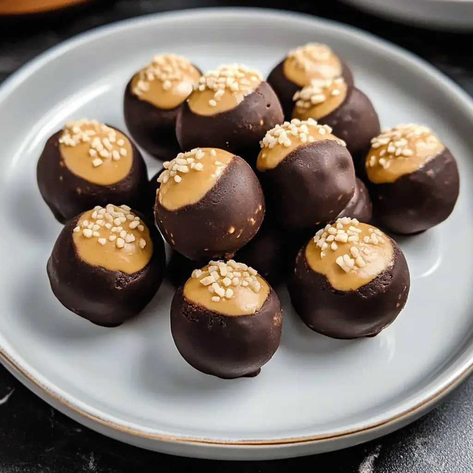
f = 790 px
camera to the candy ball with peanut butter center at column 107, row 264 distance pls
Use millimeters. Just the number.
215

If you stretched a string from the candy ball with peanut butter center at column 107, row 264 straight to the chocolate covered peanut butter ball at column 349, row 280, how long would it be, in millimeters? Just the number.
65

How far is the chocolate covered peanut butter ball at column 349, row 280 from me, looking through this camera, in millimeters? Just the number.
211

Is the spot at column 376, row 403 more than 340 mm from where the picture was taken? (Y/N)
N

The spot at column 162, row 406 or the spot at column 115, row 106, which one's closer?
spot at column 162, row 406

